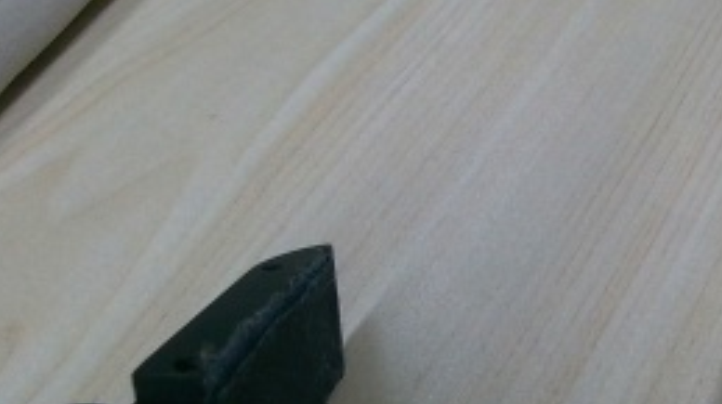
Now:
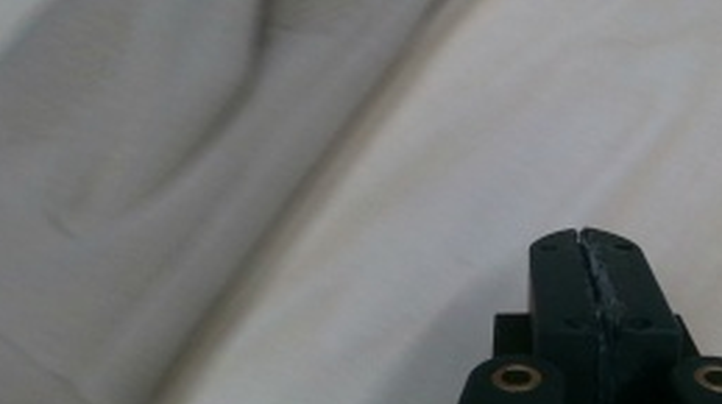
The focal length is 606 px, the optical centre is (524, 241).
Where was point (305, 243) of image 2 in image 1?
[38, 119]
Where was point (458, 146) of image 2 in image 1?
[213, 18]
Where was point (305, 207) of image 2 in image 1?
[41, 87]
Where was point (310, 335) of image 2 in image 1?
[37, 202]
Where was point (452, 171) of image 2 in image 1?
[206, 40]
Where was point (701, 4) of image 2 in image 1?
out of view
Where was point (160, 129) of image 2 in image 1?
out of view
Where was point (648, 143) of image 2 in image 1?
out of view
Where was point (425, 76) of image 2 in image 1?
out of view
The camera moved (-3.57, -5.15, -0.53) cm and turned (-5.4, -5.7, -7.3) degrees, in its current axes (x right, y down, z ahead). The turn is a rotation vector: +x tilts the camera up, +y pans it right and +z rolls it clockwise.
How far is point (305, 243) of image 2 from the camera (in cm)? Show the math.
Same point in image 1: (38, 119)
Lens distortion: small
Without the rotation = (38, 119) rotated by (5.4, 5.7, 7.3) degrees = (140, 14)
Parallax in y = 14 - 243 = -229 px
Pixels from centre = 14 - 241 = -227 px
Depth = (focal length × move down - pixels from centre × move ahead) / parallax = (606 × (-5.15) - (-227) × (-0.53)) / (-229) = (-3120.9 - 120.31) / (-229) = -3241.21 / (-229) = 14.2 cm
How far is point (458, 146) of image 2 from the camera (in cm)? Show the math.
Same point in image 1: (213, 18)
Lens distortion: small
Without the rotation = (213, 18) rotated by (5.4, 5.7, 7.3) degrees = (308, -73)
Parallax in y = -73 - 146 = -219 px
Pixels from centre = -73 - 241 = -314 px
Depth = (focal length × move down - pixels from centre × move ahead) / parallax = (606 × (-5.15) - (-314) × (-0.53)) / (-219) = (-3120.9 - 166.42) / (-219) = -3287.32 / (-219) = 15.0 cm
